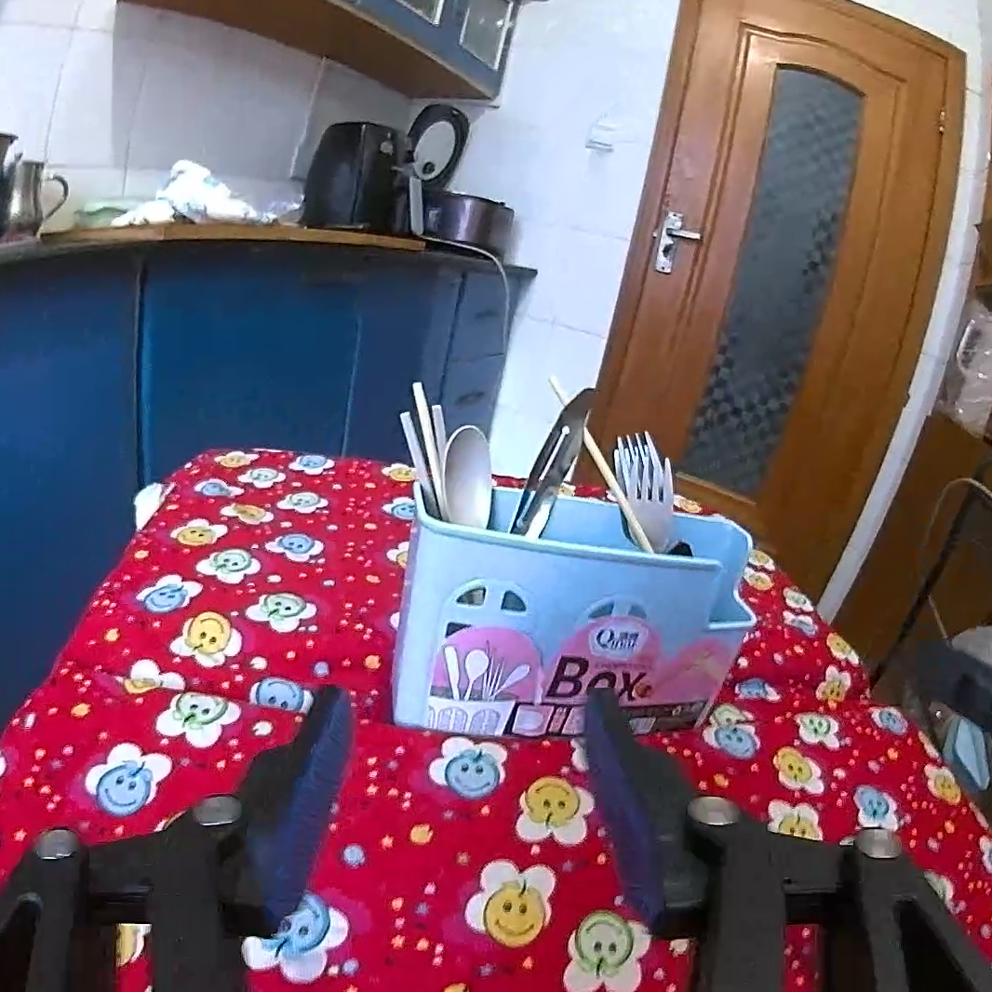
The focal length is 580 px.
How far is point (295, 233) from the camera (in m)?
0.691
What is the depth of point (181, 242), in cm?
55.2
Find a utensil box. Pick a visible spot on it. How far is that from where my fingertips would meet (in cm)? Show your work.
Where the fingertips would meet: at (471, 701), depth ≈ 13.1 cm
Utensil box: at (508, 625), depth ≈ 25.8 cm
Forward = object depth − fingertip depth = 25.8 − 13.1 = 12.7 cm
Right of the fingertips ≈ 1.6 cm
Down from the fingertips ≈ -0.1 cm
Total distance = √(forward² + right² + down²) = √(12.7² + 1.6² + (-0.1)²) = 12.8 cm
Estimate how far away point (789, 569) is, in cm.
154.2
